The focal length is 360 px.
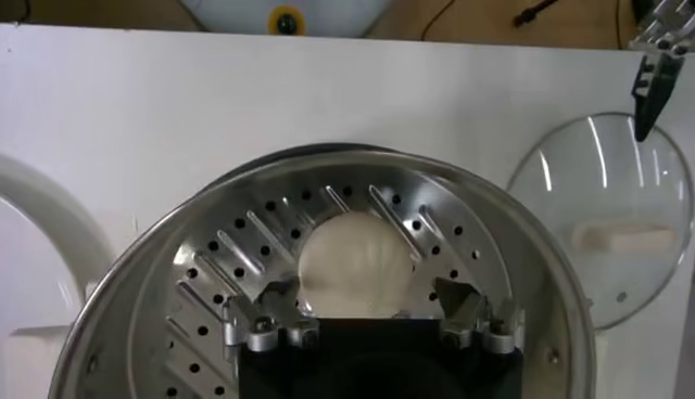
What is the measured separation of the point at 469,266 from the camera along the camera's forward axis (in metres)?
0.272

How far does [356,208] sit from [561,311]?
147 mm

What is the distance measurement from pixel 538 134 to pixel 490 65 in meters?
0.103

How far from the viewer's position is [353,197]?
0.808 feet

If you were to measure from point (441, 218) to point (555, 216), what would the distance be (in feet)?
0.851

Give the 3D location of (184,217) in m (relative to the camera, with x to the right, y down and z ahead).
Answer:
(-0.077, 0.008, 0.163)

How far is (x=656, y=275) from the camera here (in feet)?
1.575

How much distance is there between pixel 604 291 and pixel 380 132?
36.4cm

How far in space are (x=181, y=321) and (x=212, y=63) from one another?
24.3 centimetres

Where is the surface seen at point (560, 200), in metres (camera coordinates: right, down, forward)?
(0.260, -0.001, 0.439)

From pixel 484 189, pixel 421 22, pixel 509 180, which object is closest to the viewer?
pixel 484 189

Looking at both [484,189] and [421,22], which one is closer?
[484,189]

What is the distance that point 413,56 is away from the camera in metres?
0.390

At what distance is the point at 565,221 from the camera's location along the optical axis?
1.453 ft

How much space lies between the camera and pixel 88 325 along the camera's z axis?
0.161 m

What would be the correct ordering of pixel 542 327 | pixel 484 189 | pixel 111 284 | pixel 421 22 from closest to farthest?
pixel 111 284 < pixel 484 189 < pixel 542 327 < pixel 421 22

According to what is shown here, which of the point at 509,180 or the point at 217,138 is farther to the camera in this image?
the point at 509,180

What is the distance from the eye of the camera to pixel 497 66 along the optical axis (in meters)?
0.408

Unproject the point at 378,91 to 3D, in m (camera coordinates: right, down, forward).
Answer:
(0.029, -0.119, 0.386)

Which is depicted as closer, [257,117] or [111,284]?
[111,284]

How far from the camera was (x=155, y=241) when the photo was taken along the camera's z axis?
0.162m

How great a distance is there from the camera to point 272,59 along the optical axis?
359mm

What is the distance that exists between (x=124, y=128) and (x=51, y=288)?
0.547ft
